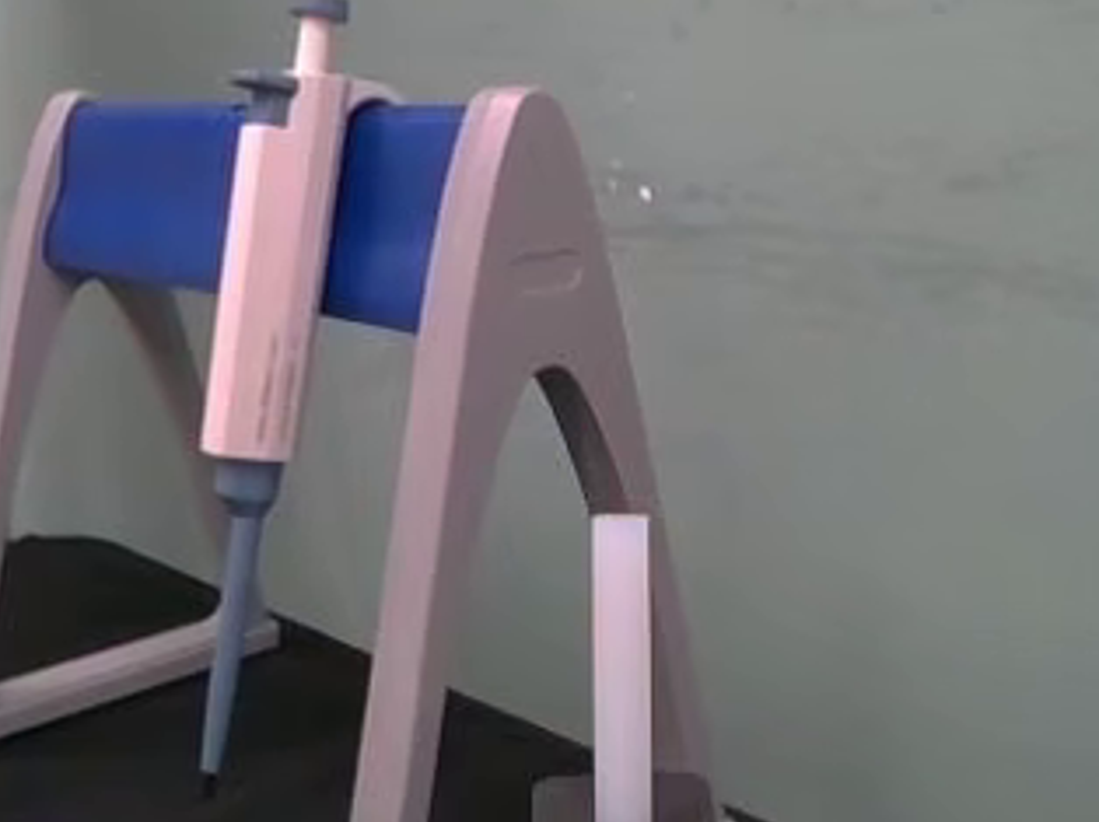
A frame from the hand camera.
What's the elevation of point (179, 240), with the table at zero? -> 0.219 metres.
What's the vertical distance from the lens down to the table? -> 0.281 metres.
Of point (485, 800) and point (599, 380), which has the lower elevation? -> Point (485, 800).
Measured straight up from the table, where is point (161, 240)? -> 0.218 metres.
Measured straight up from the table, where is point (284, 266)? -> 0.221 metres.
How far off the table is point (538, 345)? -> 0.199 metres.
